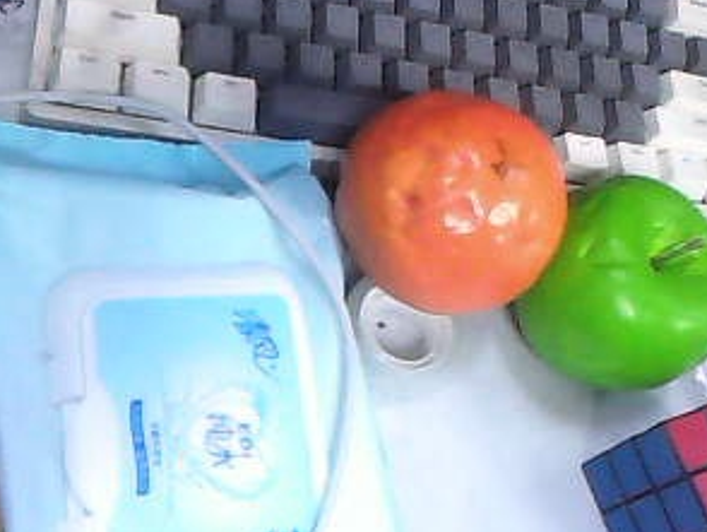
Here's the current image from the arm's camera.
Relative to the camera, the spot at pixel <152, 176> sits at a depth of 36 cm.
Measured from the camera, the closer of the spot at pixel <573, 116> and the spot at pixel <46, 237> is the spot at pixel <46, 237>.
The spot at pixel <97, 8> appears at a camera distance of 39 cm.
